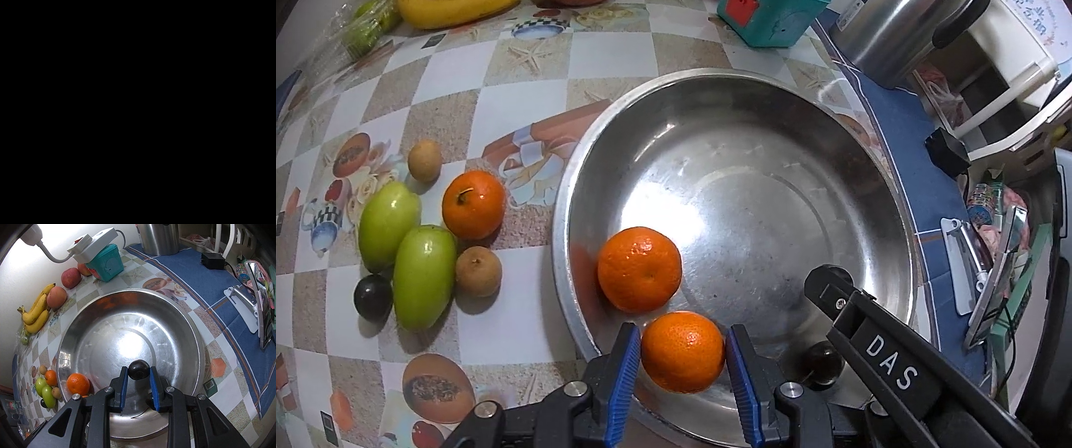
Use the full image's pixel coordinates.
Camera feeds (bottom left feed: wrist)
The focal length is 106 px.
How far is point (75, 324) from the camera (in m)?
0.18
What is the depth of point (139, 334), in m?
0.17
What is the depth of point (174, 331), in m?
0.15
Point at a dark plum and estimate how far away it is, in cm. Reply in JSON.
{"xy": [138, 369], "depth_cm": 11.7}
